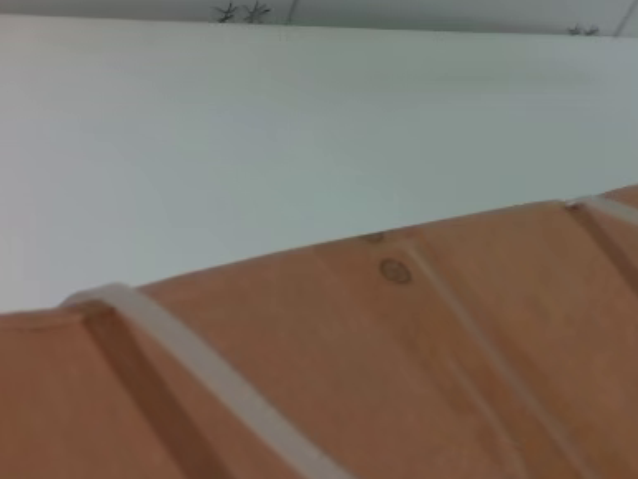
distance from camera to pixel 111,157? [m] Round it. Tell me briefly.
Roughly 0.57 meters.
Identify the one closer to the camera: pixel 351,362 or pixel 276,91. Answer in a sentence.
Pixel 351,362 is closer to the camera.
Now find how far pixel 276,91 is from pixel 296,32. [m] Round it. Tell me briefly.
approx 0.11 meters
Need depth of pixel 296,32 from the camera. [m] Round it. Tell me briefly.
Estimated at 0.79 meters.
